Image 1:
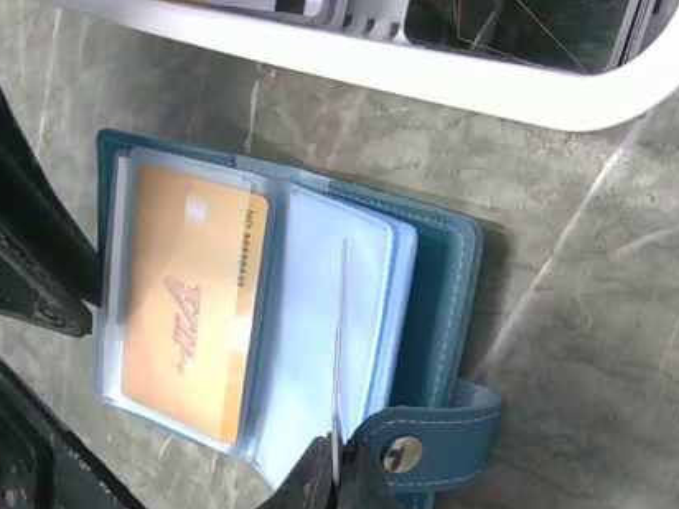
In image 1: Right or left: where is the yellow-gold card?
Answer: left
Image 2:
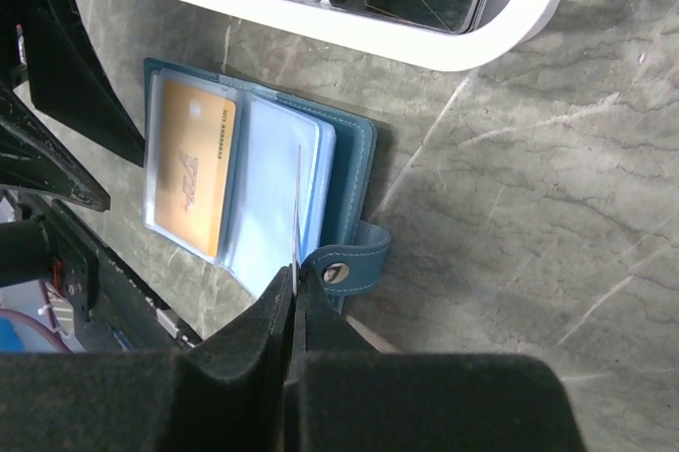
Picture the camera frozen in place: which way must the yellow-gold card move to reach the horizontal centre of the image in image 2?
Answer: right
